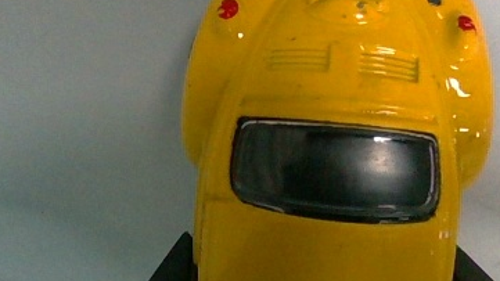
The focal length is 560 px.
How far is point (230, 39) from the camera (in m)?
0.079
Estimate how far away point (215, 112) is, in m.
0.081
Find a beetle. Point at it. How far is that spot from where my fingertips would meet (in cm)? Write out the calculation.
Where the fingertips would meet: pixel (300, 236), depth ≈ 10.2 cm
Beetle: pixel (328, 197), depth ≈ 7.0 cm
Ahead = object depth − fingertip depth = 7.0 − 10.2 = -3.2 cm
Right of the fingertips ≈ 0.1 cm
Down from the fingertips ≈ -1.2 cm
Distance = √(ahead² + right² + down²) = √((-3.2)² + 0.1² + (-1.2)²) = 3.4 cm
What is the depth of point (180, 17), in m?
0.104
